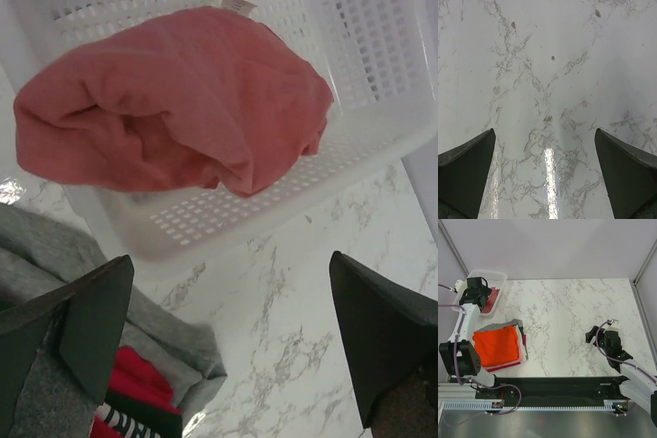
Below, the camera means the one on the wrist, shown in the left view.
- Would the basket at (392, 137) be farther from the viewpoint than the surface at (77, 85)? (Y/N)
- Y.
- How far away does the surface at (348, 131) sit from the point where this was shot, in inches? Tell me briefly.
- Looking through the camera, the surface at (348, 131) is about 14.7 inches away.
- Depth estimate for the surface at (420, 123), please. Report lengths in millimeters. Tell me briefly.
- From the viewpoint of this photo, the surface at (420, 123) is 344 millimeters away.
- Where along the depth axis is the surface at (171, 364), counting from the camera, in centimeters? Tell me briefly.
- The estimated depth of the surface at (171, 364) from the camera is 33.3 centimeters.
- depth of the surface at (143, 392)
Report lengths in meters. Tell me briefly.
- The estimated depth of the surface at (143, 392) from the camera is 0.305 meters.
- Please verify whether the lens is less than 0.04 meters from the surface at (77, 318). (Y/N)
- N.
